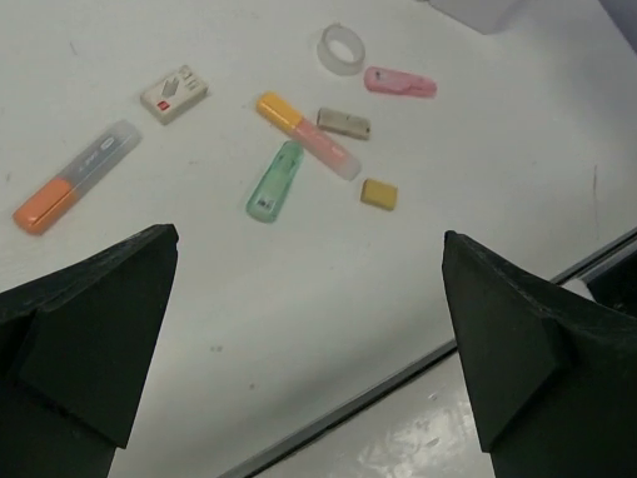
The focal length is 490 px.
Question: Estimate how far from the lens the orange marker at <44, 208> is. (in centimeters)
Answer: 36.8 centimeters

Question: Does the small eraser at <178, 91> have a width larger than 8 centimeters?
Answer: no

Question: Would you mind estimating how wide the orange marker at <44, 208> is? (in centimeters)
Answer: 2.6 centimeters

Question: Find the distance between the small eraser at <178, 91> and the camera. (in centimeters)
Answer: 44.3 centimeters

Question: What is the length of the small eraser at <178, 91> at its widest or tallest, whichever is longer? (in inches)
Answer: 2.2 inches

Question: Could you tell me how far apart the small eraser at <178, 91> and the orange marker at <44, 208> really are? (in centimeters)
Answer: 14.9 centimeters

